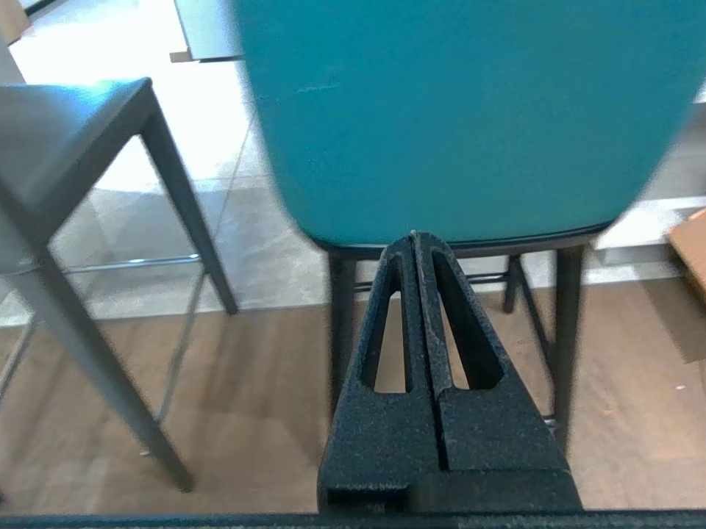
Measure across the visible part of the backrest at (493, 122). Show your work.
Physical span ~ 33.6 cm
Opposite edges: (259, 122), (682, 122)
Apparent span = 682 - 259 = 423 px
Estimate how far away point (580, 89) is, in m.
0.331
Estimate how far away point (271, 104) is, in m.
0.353
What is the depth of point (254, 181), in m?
1.584
